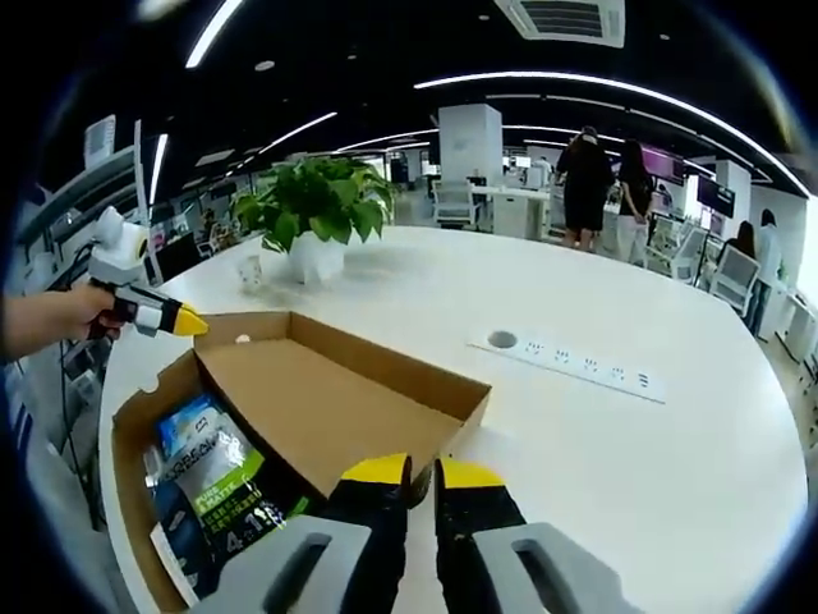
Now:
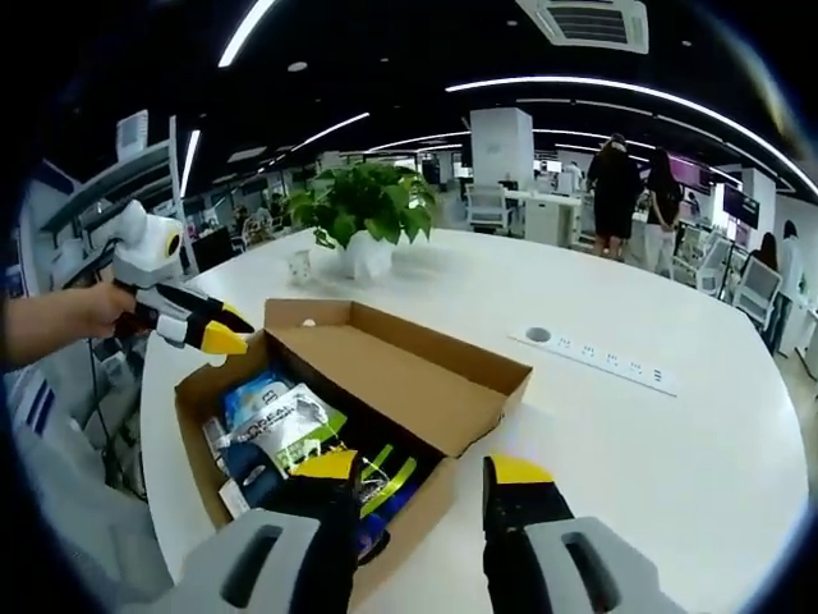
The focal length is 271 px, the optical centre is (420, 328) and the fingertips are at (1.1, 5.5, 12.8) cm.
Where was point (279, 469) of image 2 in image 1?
[197, 516]
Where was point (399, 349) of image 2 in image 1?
[341, 367]
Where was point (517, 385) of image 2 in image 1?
[474, 408]
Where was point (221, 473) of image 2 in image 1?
[152, 514]
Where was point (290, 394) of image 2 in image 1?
[214, 425]
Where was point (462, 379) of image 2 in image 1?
[410, 401]
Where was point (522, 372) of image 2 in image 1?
[480, 393]
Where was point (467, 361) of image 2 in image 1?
[417, 380]
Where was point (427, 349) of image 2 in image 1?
[373, 367]
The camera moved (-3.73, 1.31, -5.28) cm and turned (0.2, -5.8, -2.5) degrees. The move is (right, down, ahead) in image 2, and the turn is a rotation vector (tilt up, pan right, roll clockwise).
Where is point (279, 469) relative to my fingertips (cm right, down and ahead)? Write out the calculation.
Same point in image 1: (197, 516)
Lens distortion: too large to triangulate
Depth ~ 17.1 cm
Right of the camera ~ -11.0 cm
Down from the camera ~ 11.0 cm
Offset = (right, down, depth) - fingertips = (-11.0, 11.0, 17.1) - (1.1, 5.5, 12.8) = (-12.1, 5.5, 4.3) cm
Between the fingers? no
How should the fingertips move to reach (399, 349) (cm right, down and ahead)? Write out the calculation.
Same point in image 1: (341, 367)
Lens distortion: too large to triangulate
Depth ~ 37.0 cm
Right of the camera = (x - centre x) * depth / focal length = (399 - 420) * 37.0 / 271 = -2.9 cm
Down from the camera = (y - centre y) * depth / focal length = (349 - 328) * 37.0 / 271 = 2.9 cm
Offset = (right, down, depth) - fingertips = (-2.9, 2.9, 37.0) - (1.1, 5.5, 12.8) = (-4.0, -2.6, 24.2) cm
Between the fingers? no
